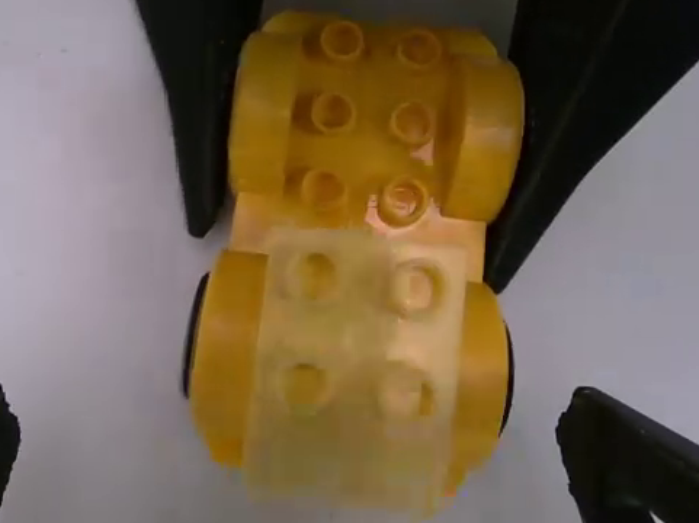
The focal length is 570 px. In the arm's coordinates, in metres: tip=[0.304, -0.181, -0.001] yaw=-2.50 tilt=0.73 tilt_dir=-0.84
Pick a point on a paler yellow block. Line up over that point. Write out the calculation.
Paler yellow block: at (356, 361)
Going straight down, the gripper lands at: (286, 417)
Gap right in the image ≈ 0.012 m
Gap up in the image ≈ 0.010 m
Image right, in the arm's axes = (cos(yaw), sin(yaw)) = (cos(-2.50), sin(-2.50)) = (-0.801, -0.598)
Image up, in the arm's axes = (-sin(yaw), cos(yaw)) = (0.598, -0.801)
Move = gap right · image right + gap up · image up = 0.012 · (-0.801, -0.598) + 0.010 · (0.598, -0.801) = (-0.004, -0.015) m
Goal = tip + move = (0.304, -0.181) + (-0.004, -0.015) = (0.300, -0.196) m
Distance to move = √((-0.004)² + (-0.015)²) = 0.016 m
Lined up before the move (within 0.02 m)? 0.016 < 0.02, so yes
